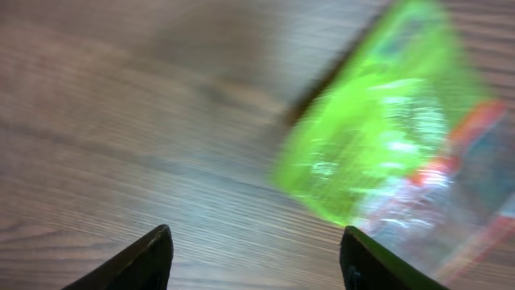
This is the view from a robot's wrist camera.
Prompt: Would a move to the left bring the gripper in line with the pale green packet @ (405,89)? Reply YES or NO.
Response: NO

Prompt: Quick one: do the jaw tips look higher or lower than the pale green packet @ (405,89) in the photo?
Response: lower

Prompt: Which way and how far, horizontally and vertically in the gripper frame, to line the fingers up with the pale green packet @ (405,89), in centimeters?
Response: 10.3 cm to the right, 3.1 cm up

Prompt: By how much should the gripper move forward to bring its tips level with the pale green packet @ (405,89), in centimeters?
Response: 10.7 cm

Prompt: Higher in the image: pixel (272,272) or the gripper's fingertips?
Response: the gripper's fingertips

